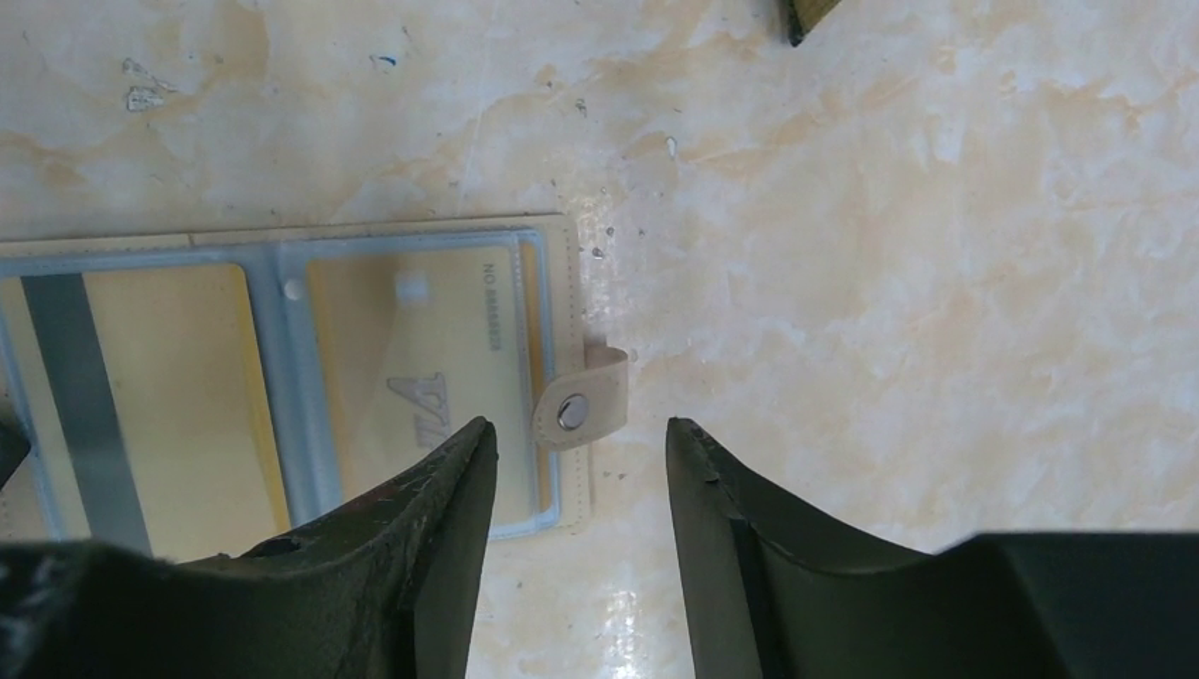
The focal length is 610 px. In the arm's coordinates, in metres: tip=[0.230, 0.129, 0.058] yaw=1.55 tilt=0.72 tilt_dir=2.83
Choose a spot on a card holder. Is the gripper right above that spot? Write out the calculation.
Card holder: pixel (248, 367)
Spot straight below the gripper: (561, 398)
Error right in the picture ~ -0.084 m
Error up in the picture ~ 0.009 m
Picture right, in the arm's axes = (cos(yaw), sin(yaw)) = (cos(1.55), sin(1.55)) = (0.021, 1.000)
Picture up, in the arm's axes = (-sin(yaw), cos(yaw)) = (-1.000, 0.021)
Move = error right * picture right + error up * picture up = -0.084 * (0.021, 1.000) + 0.009 * (-1.000, 0.021) = (-0.011, -0.084) m
Target = tip + move = (0.230, 0.129) + (-0.011, -0.084) = (0.219, 0.045) m
Distance to move = sqrt((-0.011)**2 + (-0.084)**2) = 0.085 m
Lined up (within 0.02 m)? 0.085 >= 0.02, so no
